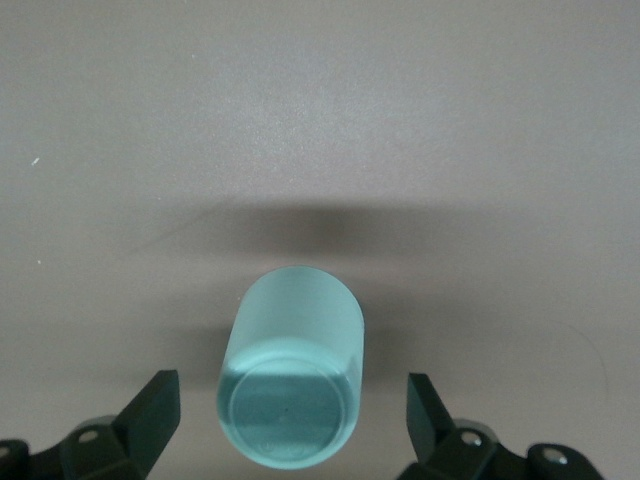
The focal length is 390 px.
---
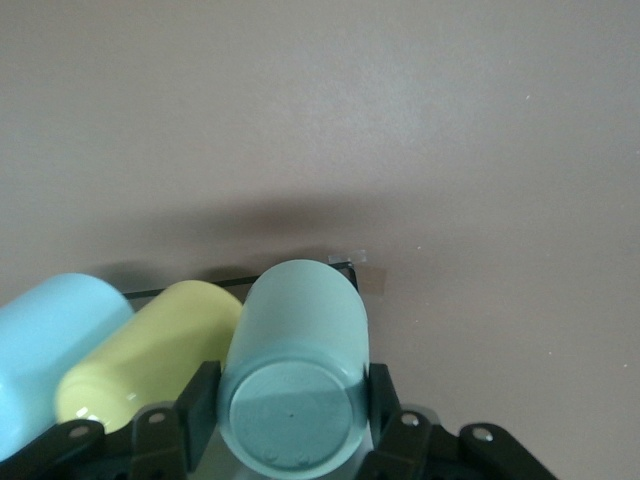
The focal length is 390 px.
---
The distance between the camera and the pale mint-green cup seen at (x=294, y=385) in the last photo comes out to 134 mm.
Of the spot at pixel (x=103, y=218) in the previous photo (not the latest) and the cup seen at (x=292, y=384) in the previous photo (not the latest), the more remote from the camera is the spot at pixel (x=103, y=218) in the previous photo (not the latest).
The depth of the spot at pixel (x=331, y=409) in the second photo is 135 mm.
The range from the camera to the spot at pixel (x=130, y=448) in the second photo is 107 mm.
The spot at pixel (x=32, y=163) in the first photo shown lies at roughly 210 mm from the camera.
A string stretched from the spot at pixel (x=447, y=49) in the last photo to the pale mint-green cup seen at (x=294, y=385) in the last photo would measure 259 mm.
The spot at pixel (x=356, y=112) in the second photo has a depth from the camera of 289 mm.
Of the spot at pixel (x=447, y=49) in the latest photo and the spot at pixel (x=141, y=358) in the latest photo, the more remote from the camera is the spot at pixel (x=447, y=49) in the latest photo.
